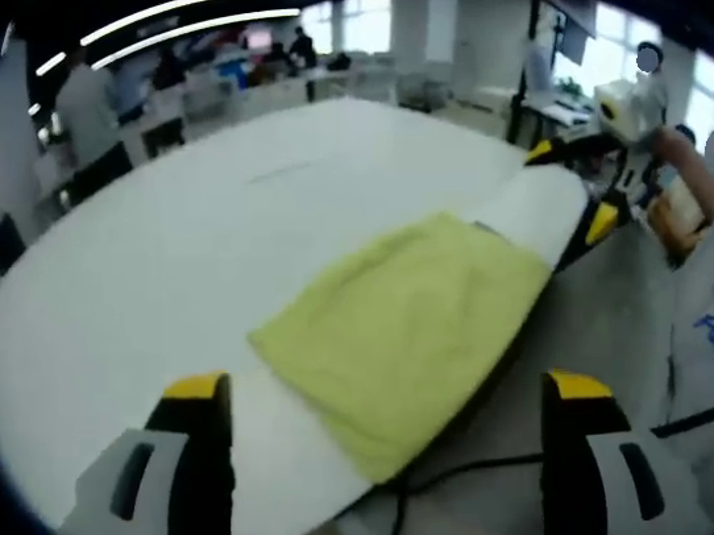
(1) Is the surface at x=502, y=92 located more distant from the camera compared to the surface at x=505, y=335? Write 1 for yes and 0 for no.
Solution: 1
(2) what depth is the surface at x=165, y=411 at
Give it in centimeters. Tell me briefly.
Solution: Its depth is about 6.6 cm.
(3) Next: the surface at x=448, y=183 or the surface at x=314, y=341, which is closer to the camera? Tell me briefly.
Solution: Looks like the surface at x=314, y=341.
(4) Depth order question: does the surface at x=380, y=62 come after the surface at x=356, y=34 going away from the camera? Write 1 for yes and 0 for no.
Solution: 0
(5) Please give distance of the surface at x=314, y=341 from the surface at x=356, y=34. Give it in centimeters. Tell me briefly.
Solution: They're about 567.8 cm apart.
